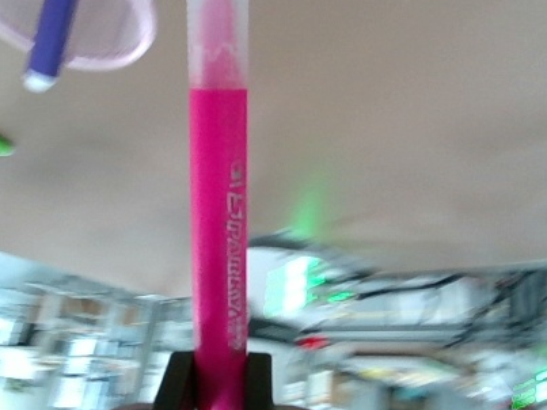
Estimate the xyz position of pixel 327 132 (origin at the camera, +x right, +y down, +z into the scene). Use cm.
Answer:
(4.9, -6.6, 47.8)

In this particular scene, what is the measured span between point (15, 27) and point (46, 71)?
0.04 meters

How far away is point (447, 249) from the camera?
0.73m

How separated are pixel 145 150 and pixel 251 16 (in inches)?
9.99

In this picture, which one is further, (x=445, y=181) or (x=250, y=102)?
(x=445, y=181)

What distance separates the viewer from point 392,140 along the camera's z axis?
477 mm

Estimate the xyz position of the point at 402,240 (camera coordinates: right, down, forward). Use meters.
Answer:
(0.175, 0.049, 0.721)

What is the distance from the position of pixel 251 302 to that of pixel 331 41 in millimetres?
484

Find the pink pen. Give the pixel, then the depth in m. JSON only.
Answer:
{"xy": [220, 163], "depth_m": 0.127}

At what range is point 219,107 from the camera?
12.4 centimetres

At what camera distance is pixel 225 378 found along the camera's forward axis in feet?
0.46

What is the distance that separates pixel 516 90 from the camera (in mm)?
390

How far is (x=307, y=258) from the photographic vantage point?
0.79m

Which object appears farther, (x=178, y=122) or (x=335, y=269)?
(x=335, y=269)

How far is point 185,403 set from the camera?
0.14 m

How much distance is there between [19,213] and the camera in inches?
32.38

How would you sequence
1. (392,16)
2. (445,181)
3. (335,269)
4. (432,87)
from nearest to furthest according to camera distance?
(392,16)
(432,87)
(445,181)
(335,269)

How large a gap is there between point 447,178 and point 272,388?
0.44 meters
